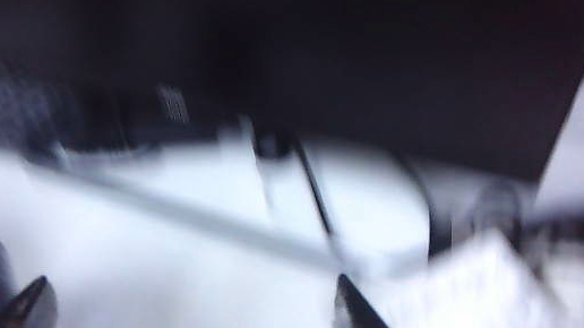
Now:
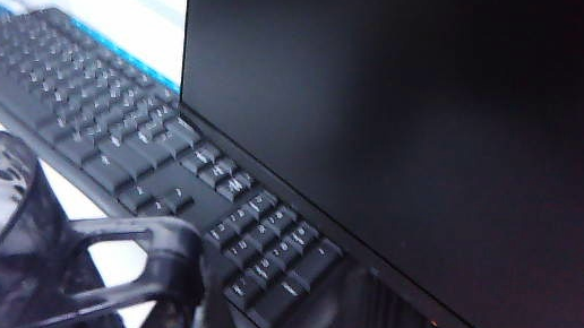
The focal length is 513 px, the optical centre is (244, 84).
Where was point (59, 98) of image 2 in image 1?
out of view
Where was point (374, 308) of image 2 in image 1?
[88, 108]
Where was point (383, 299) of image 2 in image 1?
[93, 103]
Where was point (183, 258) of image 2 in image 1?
on the gripper
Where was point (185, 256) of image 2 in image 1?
on the gripper
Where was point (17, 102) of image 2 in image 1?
out of view
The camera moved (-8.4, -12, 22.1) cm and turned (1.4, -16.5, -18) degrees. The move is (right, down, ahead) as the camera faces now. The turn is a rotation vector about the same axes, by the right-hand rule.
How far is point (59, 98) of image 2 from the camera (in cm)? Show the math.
Same point in image 1: out of view, so can't triangulate
Estimated depth ≈ 44.6 cm
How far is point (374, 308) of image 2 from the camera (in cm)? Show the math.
Same point in image 1: (88, 108)
Lens distortion: small
Corrected for the turn = (88, 108) rotated by (-1.4, 16.5, 18) degrees = (236, 94)
Parallax in y = 94 - 308 = -214 px
Pixels from centre = 94 - 84 = 10 px
Depth = (focal length * move down - pixels from centre * move ahead) / parallax = (513 * (-12) - 10 * 22.1) / (-214) = (-6156 - 221) / (-214) = -6377 / (-214) = 29.8 cm
